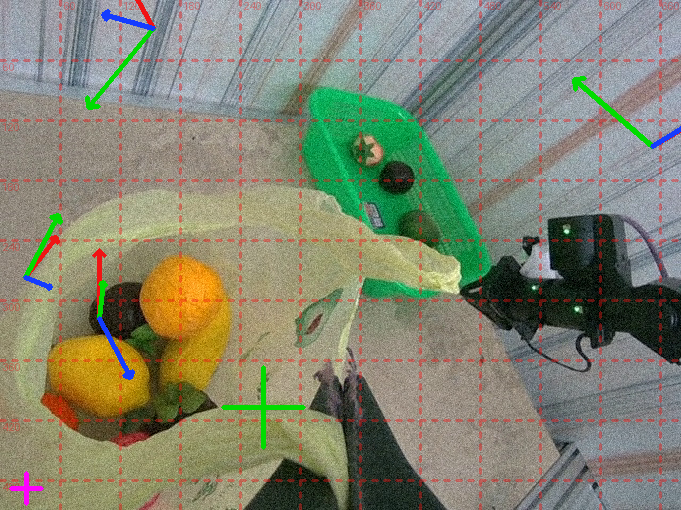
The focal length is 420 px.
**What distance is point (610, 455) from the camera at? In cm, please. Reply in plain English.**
From the viewpoint of this photo, point (610, 455) is 71.9cm away.

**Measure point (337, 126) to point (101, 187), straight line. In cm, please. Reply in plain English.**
Between point (337, 126) and point (101, 187), the distance is 41.3cm.

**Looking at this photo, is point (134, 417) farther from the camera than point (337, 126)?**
No.

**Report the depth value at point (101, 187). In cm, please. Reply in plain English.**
The z-distance from the camera to point (101, 187) is 47.7cm.

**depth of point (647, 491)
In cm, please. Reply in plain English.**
The camera sees point (647, 491) at a depth of 68.4cm.

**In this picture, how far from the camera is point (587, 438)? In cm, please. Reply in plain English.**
The photo places point (587, 438) at a depth of 74.2cm.

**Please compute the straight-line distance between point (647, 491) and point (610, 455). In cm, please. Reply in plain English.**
From point (647, 491) to point (610, 455) it is 6.6cm.

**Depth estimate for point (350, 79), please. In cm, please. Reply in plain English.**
As far as I can tell, point (350, 79) is 76.4cm from the camera.

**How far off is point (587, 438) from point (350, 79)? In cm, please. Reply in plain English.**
Straight-line distance, point (350, 79) to point (587, 438): 78.5cm.

